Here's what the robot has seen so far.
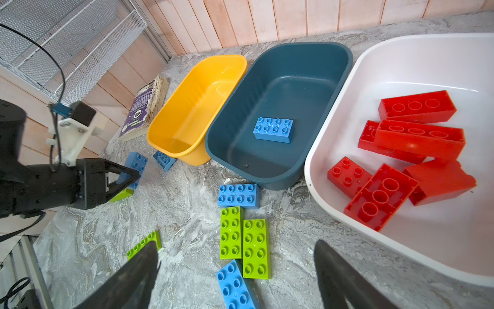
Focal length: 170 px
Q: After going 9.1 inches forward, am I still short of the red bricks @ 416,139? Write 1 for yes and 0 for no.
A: 0
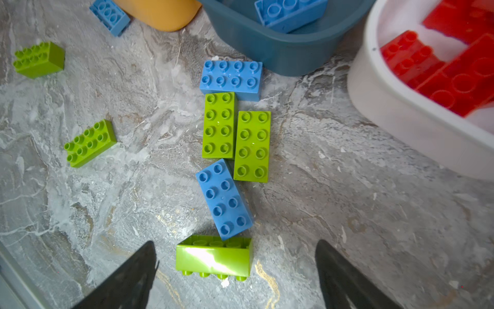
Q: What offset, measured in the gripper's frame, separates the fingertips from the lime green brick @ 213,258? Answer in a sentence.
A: To land the fingertips on the lime green brick @ 213,258, translate the gripper 0.6 inches left, 2.0 inches down and 1.1 inches forward.
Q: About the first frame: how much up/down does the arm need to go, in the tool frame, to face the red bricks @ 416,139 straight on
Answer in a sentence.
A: In the end effector's frame, the red bricks @ 416,139's up/down displacement from the approach line is 0.8 inches up.
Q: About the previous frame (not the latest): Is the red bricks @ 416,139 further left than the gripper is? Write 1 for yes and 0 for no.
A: 0
